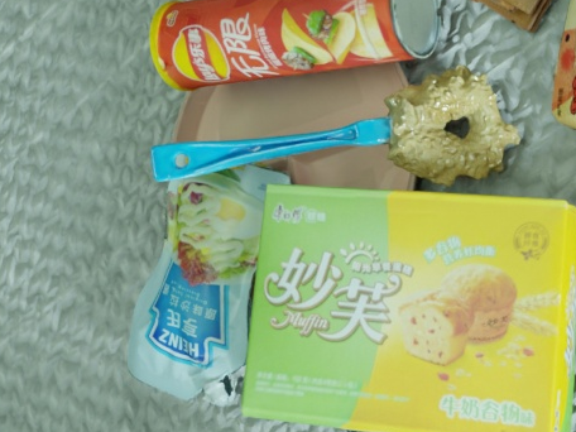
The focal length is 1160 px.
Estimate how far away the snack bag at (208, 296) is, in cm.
88.0
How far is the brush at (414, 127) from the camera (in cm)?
80.1
